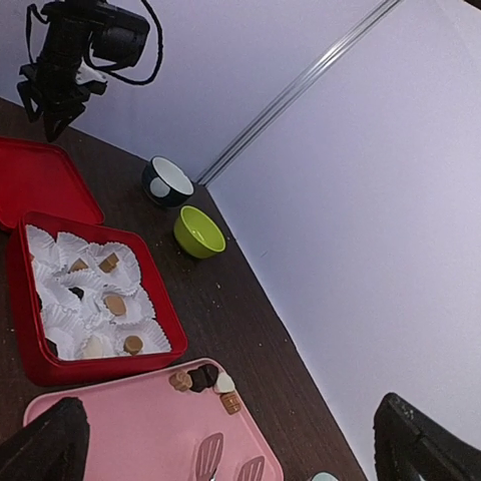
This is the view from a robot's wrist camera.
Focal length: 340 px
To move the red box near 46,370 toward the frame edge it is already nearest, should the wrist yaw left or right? right
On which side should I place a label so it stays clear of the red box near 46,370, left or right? right
